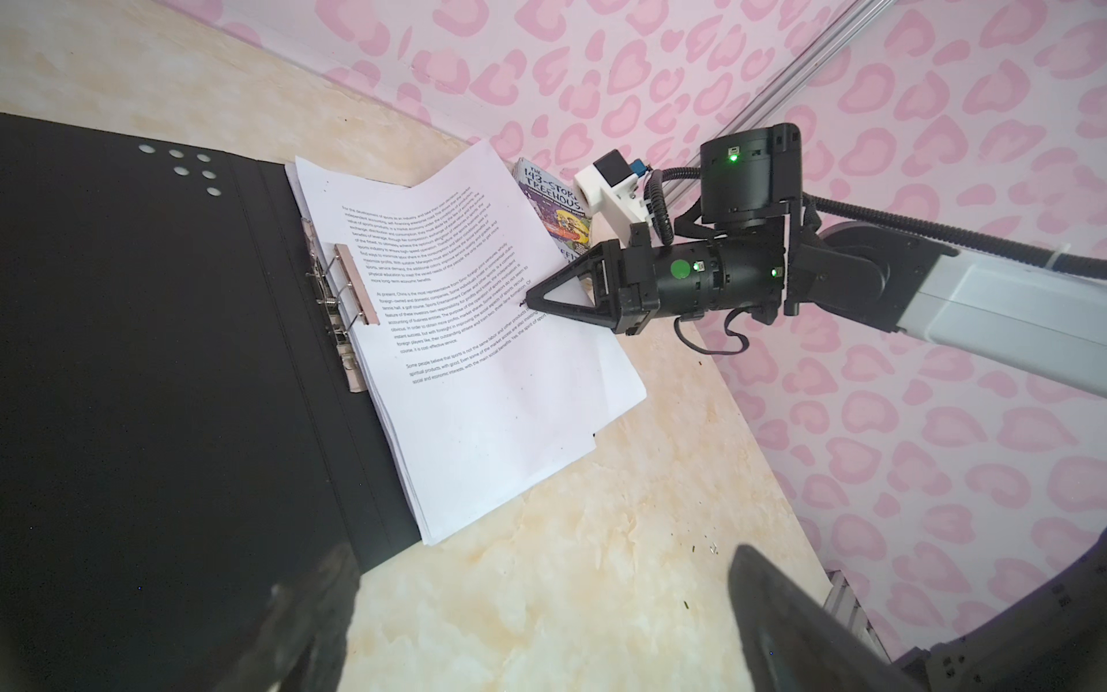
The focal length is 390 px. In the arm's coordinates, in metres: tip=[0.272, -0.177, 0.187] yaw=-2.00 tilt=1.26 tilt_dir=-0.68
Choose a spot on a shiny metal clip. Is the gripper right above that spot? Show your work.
Shiny metal clip: pixel (350, 293)
Where the gripper would land: (323, 643)
Offset right in the image ≈ -0.051 m (measured in the arm's xy plane; from this camera angle, the point appears right of the landing spot)
Offset up in the image ≈ 0.195 m
Image right, in the arm's axes = (cos(yaw), sin(yaw)) = (cos(-2.00), sin(-2.00)) = (-0.416, -0.909)
Image up, in the arm's axes = (-sin(yaw), cos(yaw)) = (0.909, -0.416)
Move = offset right · image right + offset up · image up = -0.051 · (-0.416, -0.909) + 0.195 · (0.909, -0.416) = (0.198, -0.035) m
Target = tip + move = (0.272, -0.177) + (0.198, -0.035) = (0.470, -0.212) m
Length of the move = √(0.198² + (-0.035)²) = 0.201 m
Lined up (within 0.02 m)? 0.201 ≥ 0.02, so no
